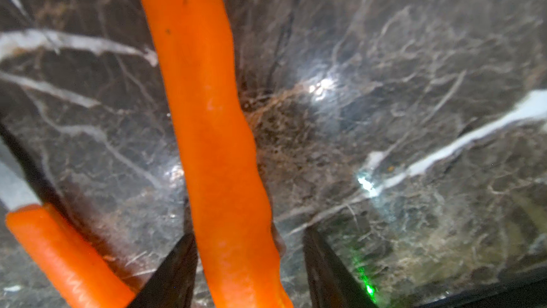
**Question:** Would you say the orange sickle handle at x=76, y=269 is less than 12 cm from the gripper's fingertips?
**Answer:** yes

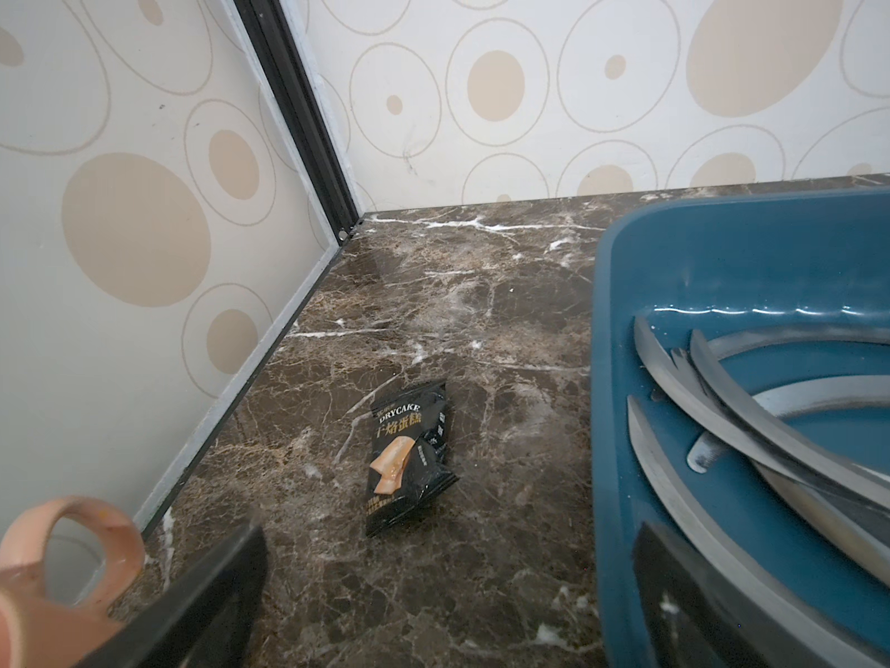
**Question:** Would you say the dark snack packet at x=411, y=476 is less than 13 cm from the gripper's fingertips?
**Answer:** yes

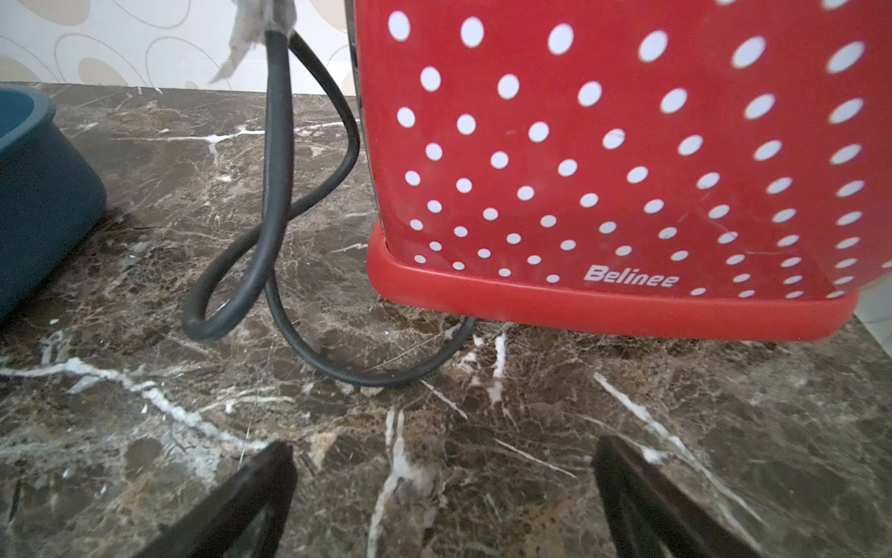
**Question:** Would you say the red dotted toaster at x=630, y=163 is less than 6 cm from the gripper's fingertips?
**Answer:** no

